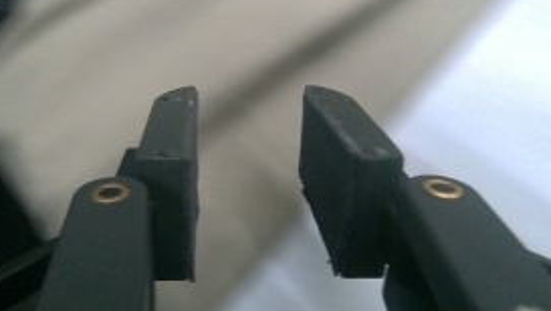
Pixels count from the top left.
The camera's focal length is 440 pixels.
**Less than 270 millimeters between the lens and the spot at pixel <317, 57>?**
Yes.

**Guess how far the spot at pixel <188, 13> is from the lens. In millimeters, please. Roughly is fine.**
The picture puts the spot at pixel <188, 13> at a depth of 193 millimeters.

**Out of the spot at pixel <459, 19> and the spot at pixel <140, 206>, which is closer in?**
Comparing how far the spot at pixel <459, 19> and the spot at pixel <140, 206> are from the camera, the nearer is the spot at pixel <140, 206>.

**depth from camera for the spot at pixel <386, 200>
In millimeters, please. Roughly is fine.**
The spot at pixel <386, 200> sits 80 millimeters from the camera.

